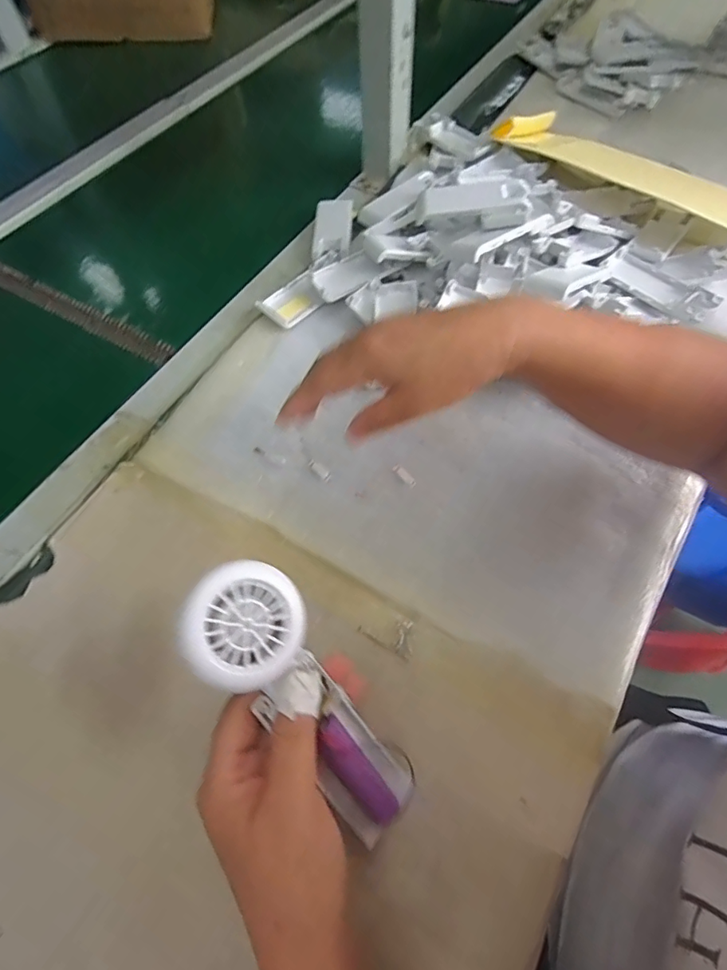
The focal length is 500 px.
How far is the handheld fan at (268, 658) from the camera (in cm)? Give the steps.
Endpoints: (195, 585), (408, 801)
Physical size ≈ 15.0 cm
Apparent size = sqrt((408 - 195)^2 + (801 - 585)^2) = 303 px
Distance from the camera = focal length * physical size / apparent size = 500 * 15.0 / 303 = 24.8 cm
